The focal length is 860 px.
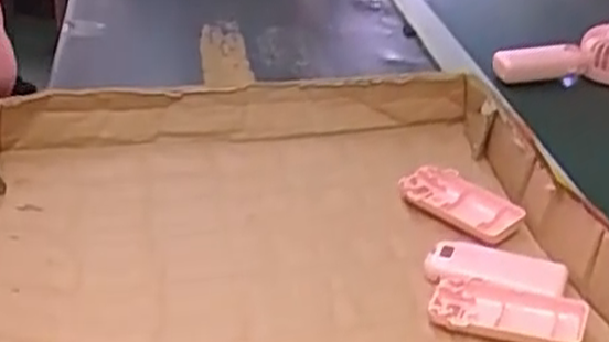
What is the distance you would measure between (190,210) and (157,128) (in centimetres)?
7.7

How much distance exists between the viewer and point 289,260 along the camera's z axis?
0.590 metres

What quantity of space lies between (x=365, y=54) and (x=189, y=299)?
48.7 centimetres

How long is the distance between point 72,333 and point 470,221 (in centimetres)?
28.7

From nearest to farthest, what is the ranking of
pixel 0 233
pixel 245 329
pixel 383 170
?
pixel 245 329 → pixel 0 233 → pixel 383 170

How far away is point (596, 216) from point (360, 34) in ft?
1.669

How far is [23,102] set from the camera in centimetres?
64.6

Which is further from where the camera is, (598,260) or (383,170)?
(383,170)

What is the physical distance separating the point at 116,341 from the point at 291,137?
0.252 m

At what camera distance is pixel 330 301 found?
55.6 centimetres

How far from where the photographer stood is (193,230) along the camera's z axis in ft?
2.108

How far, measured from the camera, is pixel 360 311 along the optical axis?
1.790 feet

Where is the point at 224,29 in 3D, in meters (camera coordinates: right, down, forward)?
(-0.084, -0.149, 0.912)

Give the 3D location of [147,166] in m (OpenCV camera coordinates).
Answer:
(-0.121, -0.004, 0.670)

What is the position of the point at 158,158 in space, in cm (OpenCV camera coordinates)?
(-11.3, -1.0, 67.6)

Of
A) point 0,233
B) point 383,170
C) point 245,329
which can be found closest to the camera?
point 245,329

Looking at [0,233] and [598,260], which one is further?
[0,233]

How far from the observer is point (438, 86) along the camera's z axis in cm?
71.1

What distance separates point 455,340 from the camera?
0.521 meters

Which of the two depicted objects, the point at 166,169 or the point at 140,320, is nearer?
the point at 140,320

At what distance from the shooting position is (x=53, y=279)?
56.3cm

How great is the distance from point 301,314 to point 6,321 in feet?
0.586

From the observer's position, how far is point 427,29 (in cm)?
106.1
